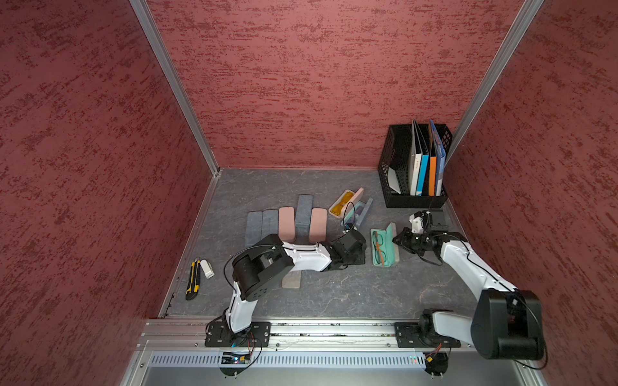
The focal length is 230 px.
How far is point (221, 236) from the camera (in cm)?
98.5
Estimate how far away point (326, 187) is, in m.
1.16
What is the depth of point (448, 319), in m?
0.59
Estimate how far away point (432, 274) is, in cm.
89.0
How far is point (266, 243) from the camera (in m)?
0.53
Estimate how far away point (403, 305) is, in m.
0.82
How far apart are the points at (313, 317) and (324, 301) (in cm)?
6.4
